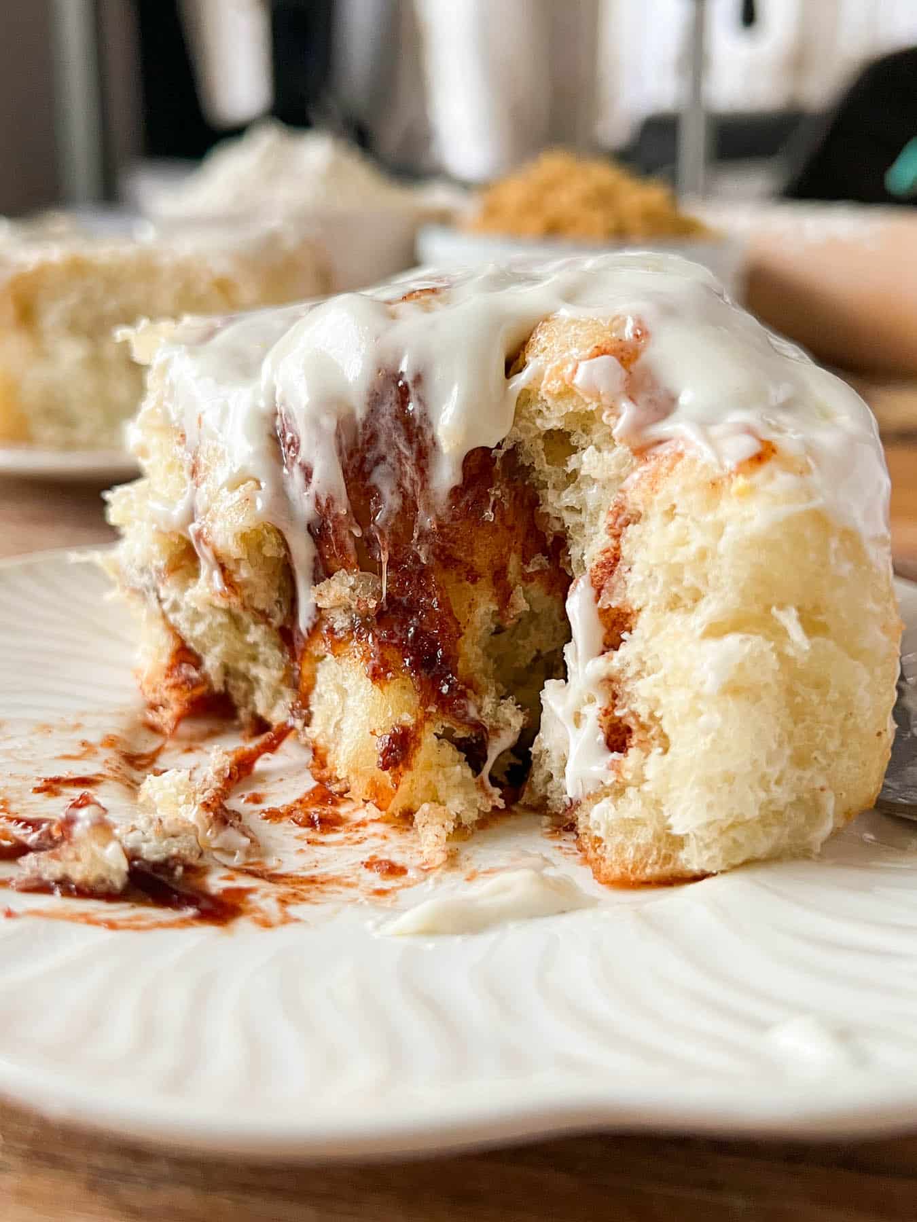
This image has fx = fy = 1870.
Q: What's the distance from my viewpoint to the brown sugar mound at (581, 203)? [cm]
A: 68.0
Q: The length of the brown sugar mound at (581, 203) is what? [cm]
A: 8.5
